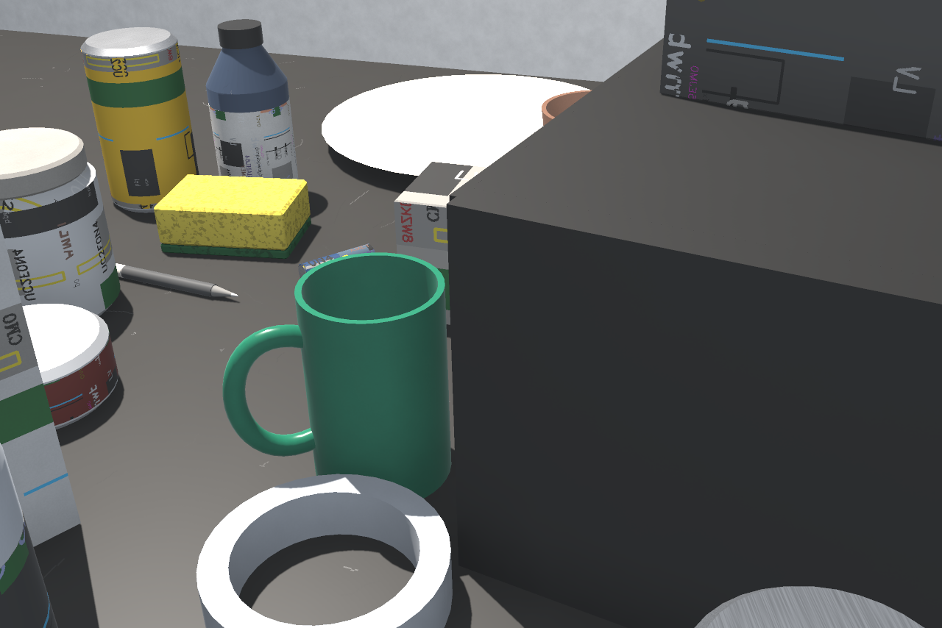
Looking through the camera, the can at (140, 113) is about 28.5 inches away.
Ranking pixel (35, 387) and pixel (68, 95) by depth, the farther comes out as pixel (68, 95).
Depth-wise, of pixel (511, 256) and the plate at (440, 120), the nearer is pixel (511, 256).
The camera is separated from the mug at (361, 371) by 17.1 inches.
